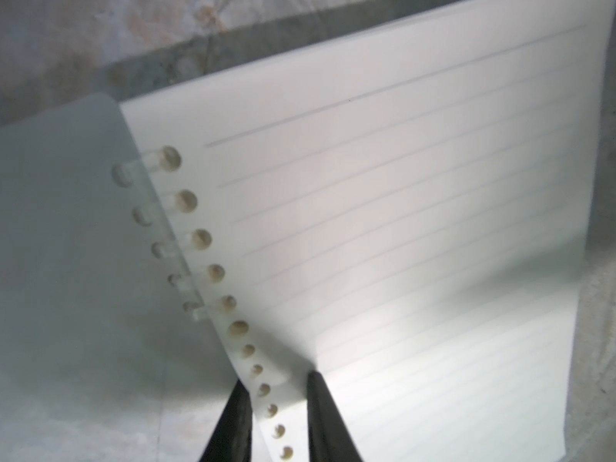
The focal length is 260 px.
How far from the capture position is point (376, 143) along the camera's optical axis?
0.257 ft

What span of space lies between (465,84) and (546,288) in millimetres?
92

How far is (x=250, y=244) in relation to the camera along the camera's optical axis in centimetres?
7.8

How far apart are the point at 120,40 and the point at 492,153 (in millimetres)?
111

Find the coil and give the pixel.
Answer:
(153,163)

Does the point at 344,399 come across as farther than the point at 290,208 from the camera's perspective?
Yes

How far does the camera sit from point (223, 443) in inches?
2.41

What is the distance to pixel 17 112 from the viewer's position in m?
0.055

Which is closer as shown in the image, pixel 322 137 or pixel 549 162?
pixel 322 137

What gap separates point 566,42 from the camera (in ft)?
0.290

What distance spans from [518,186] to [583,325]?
0.293ft

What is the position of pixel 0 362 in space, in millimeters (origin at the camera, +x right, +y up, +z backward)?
(-95, -38, -68)

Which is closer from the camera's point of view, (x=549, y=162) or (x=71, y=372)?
(x=71, y=372)

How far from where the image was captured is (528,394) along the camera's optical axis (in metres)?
0.142

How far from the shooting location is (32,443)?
7.8 centimetres

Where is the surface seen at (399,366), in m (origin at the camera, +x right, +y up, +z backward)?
(0.037, -0.052, -0.110)

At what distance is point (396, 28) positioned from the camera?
0.238 ft

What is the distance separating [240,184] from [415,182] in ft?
0.179
